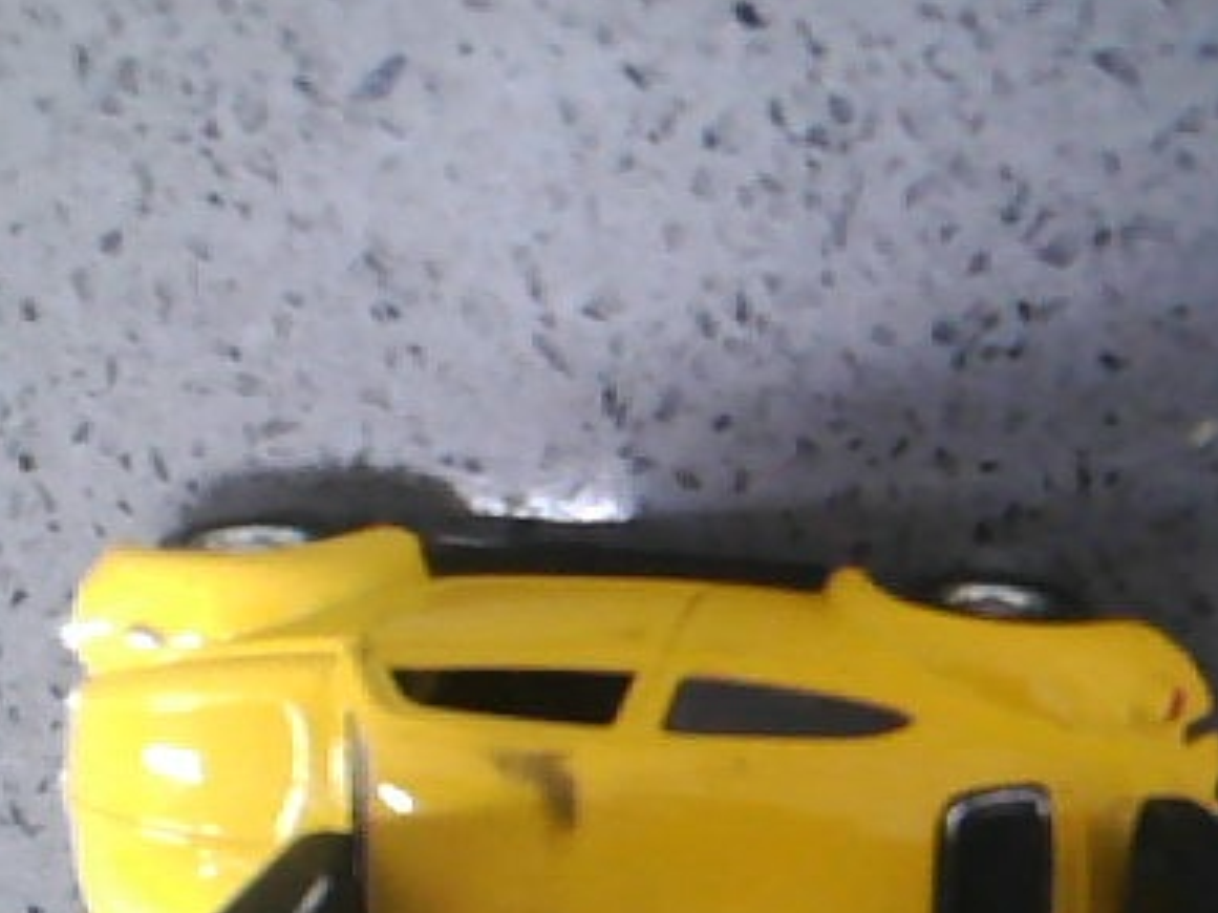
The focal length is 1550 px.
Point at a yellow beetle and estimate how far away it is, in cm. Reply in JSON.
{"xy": [741, 864], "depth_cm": 10.9}
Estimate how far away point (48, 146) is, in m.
0.150
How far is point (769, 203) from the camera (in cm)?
14.1
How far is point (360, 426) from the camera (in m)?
0.151
